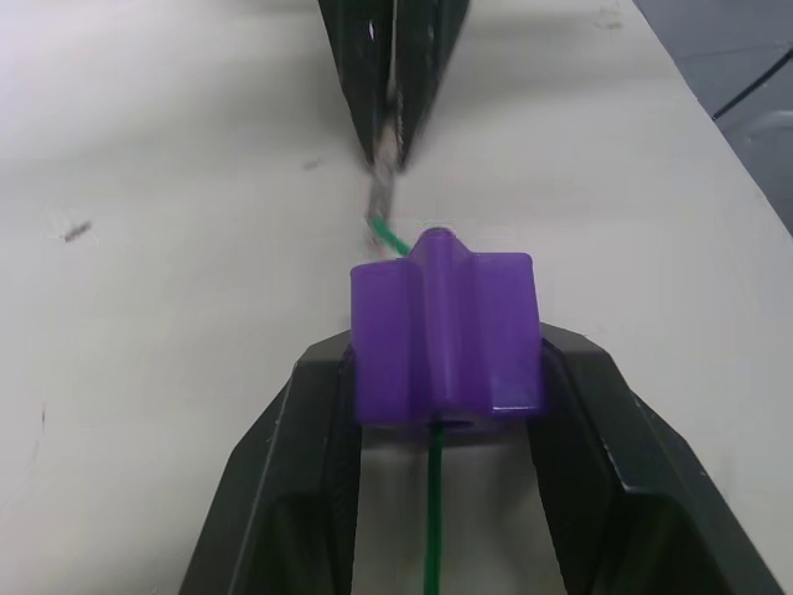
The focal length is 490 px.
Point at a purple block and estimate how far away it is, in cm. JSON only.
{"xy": [447, 337], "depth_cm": 7.3}
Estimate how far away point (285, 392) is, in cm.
7.5
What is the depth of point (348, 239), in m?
0.11
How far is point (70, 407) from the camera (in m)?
0.10
